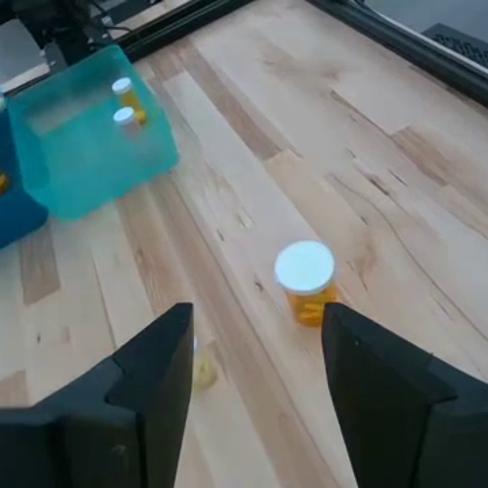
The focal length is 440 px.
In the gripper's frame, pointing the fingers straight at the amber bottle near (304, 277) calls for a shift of 5.7 centimeters right and 8.0 centimeters down.
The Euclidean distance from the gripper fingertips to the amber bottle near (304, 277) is 22.9 centimeters.
